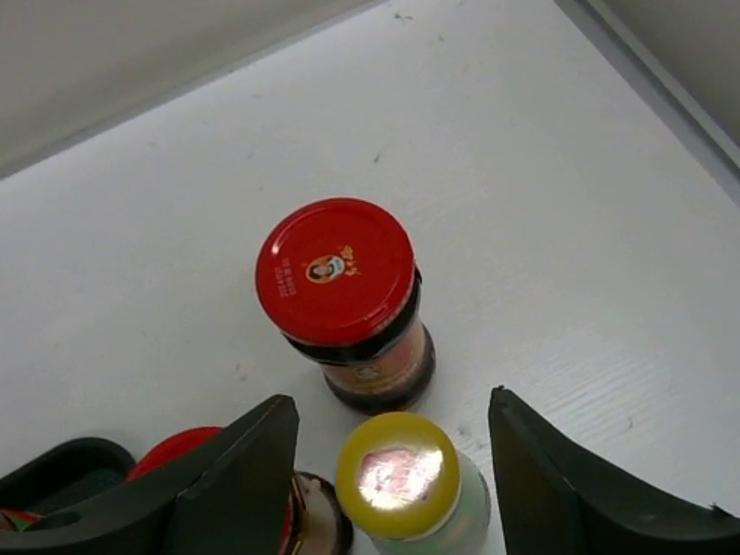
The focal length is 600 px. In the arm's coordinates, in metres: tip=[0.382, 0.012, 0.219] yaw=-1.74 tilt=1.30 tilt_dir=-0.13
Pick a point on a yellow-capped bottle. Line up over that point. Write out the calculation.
Yellow-capped bottle: at (419, 498)
Where the gripper would land: (406, 432)
Gap right in the image ≈ 0.003 m
Gap up in the image ≈ -0.019 m
Image right, in the arm's axes = (cos(yaw), sin(yaw)) = (cos(-1.74), sin(-1.74)) = (-0.168, -0.986)
Image up, in the arm's axes = (-sin(yaw), cos(yaw)) = (0.986, -0.168)
Move = gap right × image right + gap up × image up = 0.003 × (-0.168, -0.986) + (-0.019) × (0.986, -0.168) = (-0.019, 0.000) m
Goal = tip + move = (0.382, 0.012) + (-0.019, 0.000) = (0.363, 0.012) m
Distance to move = √((-0.019)² + 0.000²) = 0.019 m
Lined up to begin with (within 0.02 m)? 0.019 < 0.02, so yes
